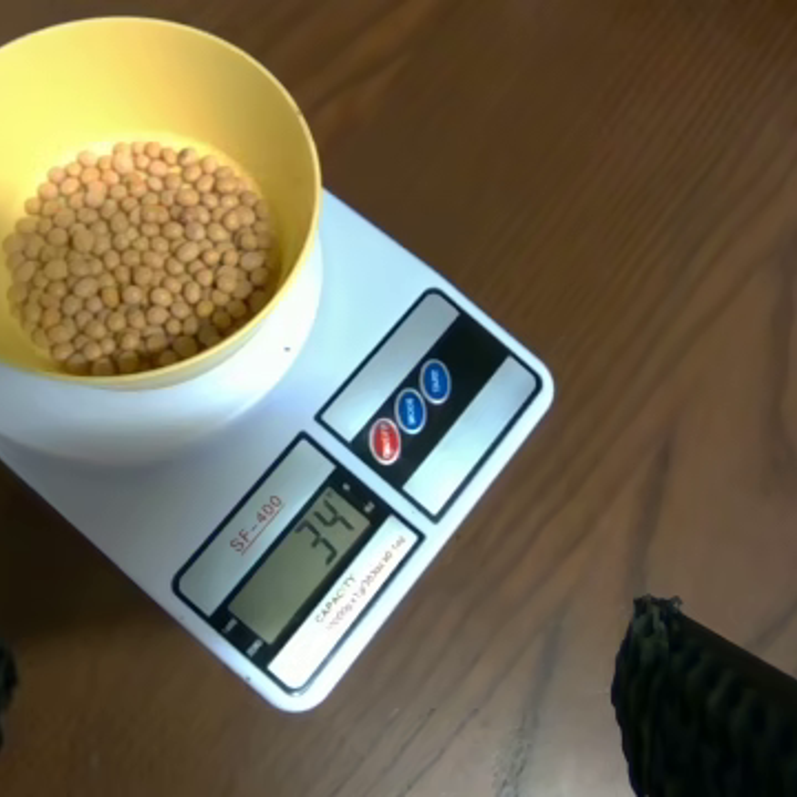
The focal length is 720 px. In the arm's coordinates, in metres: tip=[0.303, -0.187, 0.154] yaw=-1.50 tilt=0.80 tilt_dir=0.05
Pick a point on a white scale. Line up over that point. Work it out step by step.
White scale: pixel (381, 266)
Where the gripper would land: (306, 655)
Error right in the picture ≈ 0.026 m
Error up in the picture ≈ 0.137 m
Picture right, in the arm's axes = (cos(yaw), sin(yaw)) = (cos(-1.50), sin(-1.50)) = (0.071, -0.997)
Picture up, in the arm's axes = (-sin(yaw), cos(yaw)) = (0.997, 0.071)
Move = error right × picture right + error up × picture up = 0.026 × (0.071, -0.997) + 0.137 × (0.997, 0.071) = (0.138, -0.016) m
Target = tip + move = (0.303, -0.187) + (0.138, -0.016) = (0.441, -0.203) m
Length of the move = √(0.138² + (-0.016)²) = 0.139 m
Lined up to begin with (within 0.02 m)? 0.139 ≥ 0.02, so no
